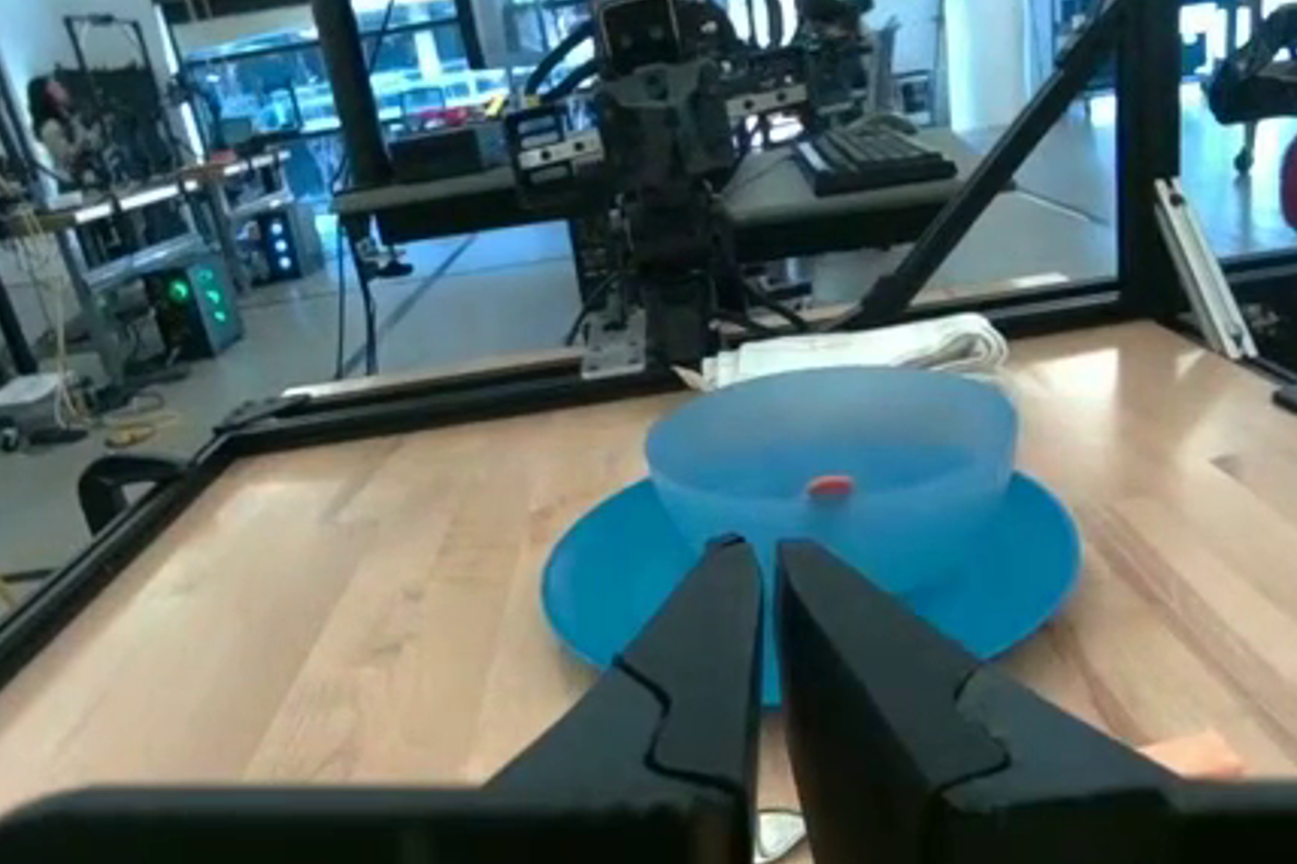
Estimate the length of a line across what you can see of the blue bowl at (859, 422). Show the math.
True size ≈ 16.7 cm
Edge pixels: (645, 449), (1003, 494)
Size in the image = √((1003 − 645)² + (494 − 449)²) = 361 px
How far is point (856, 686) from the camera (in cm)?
7.4
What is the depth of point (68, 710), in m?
0.461
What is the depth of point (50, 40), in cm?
454.3
